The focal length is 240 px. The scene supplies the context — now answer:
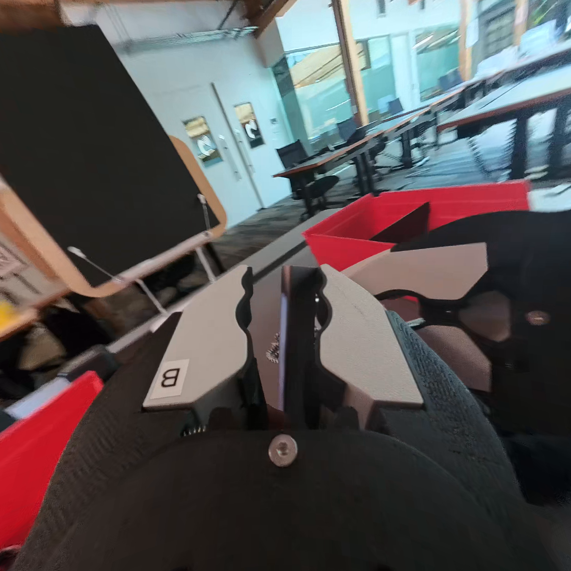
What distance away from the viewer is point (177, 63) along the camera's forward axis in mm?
3960

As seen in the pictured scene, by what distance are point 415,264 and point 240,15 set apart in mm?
6527

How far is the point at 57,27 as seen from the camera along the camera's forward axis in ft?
1.456

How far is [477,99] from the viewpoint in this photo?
4132mm

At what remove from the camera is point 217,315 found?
0.091 meters

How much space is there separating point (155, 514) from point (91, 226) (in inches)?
21.80

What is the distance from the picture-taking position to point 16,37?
1.365ft

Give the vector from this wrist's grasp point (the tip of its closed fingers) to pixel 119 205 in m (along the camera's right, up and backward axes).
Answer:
(-0.326, 0.148, -0.328)

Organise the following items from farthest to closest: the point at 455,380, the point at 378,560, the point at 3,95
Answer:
1. the point at 3,95
2. the point at 455,380
3. the point at 378,560

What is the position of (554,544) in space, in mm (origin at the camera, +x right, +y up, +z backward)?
(164, -158, -146)

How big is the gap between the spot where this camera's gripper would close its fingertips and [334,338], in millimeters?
71

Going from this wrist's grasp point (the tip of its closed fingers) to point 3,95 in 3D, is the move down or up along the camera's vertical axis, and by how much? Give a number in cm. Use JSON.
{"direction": "up", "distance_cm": 31.1}

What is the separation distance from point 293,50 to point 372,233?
5858mm

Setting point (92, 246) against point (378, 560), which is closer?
point (378, 560)

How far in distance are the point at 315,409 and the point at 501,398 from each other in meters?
0.079

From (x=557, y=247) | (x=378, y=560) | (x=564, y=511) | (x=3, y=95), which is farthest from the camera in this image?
(x=3, y=95)

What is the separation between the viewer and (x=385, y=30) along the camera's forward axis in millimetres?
4999

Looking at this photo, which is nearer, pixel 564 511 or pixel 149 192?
pixel 564 511

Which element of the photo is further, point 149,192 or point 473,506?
point 149,192

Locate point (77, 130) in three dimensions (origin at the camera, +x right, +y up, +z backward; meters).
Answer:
(-0.387, 0.289, -0.446)

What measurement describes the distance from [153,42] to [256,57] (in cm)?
205.4

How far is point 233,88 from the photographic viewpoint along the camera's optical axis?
459.4 cm

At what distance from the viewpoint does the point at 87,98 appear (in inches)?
17.98

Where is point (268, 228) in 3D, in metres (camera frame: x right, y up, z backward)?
(-0.267, 0.915, -3.869)

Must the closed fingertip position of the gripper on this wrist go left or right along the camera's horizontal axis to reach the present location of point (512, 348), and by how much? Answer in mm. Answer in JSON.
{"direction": "right", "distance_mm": 96}

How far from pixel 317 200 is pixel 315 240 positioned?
3.326 metres

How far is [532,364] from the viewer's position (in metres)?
0.094
